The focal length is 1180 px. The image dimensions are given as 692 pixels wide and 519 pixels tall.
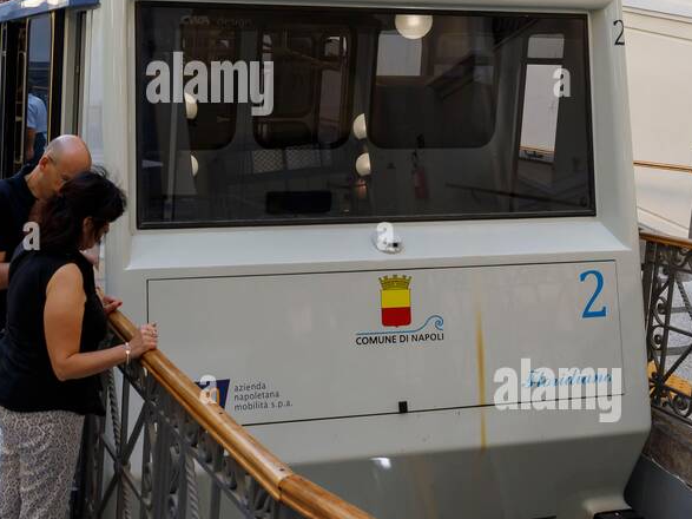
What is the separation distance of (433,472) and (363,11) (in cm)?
180

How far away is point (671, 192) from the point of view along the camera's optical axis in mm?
10816

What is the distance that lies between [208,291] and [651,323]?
2.92 metres

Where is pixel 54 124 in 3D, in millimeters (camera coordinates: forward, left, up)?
(5330, 1347, 620)

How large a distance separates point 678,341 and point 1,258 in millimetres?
4831

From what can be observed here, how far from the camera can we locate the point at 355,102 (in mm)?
4637

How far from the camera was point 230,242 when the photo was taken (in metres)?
4.39

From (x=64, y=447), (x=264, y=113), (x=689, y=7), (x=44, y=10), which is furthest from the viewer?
(x=689, y=7)

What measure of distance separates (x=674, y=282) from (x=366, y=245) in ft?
7.41

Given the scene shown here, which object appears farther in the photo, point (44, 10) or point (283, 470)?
point (44, 10)

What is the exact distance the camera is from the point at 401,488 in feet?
15.1

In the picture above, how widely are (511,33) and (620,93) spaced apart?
1.78ft

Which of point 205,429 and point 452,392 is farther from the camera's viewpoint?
point 452,392

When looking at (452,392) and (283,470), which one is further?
(452,392)

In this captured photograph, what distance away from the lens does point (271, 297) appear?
436 centimetres

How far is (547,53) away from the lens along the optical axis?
5.00 metres

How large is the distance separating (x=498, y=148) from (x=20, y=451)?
7.72 ft

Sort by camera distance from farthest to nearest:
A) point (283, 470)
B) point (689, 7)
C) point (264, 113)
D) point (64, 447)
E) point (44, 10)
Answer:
point (689, 7), point (44, 10), point (264, 113), point (64, 447), point (283, 470)

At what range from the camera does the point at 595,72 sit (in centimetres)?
507

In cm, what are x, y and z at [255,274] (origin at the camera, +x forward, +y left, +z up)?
(433, 33, -5)

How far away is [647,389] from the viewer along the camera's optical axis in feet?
16.7

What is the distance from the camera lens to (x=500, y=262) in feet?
15.5

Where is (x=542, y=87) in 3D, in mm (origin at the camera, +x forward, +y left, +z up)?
(5018, -821, 723)
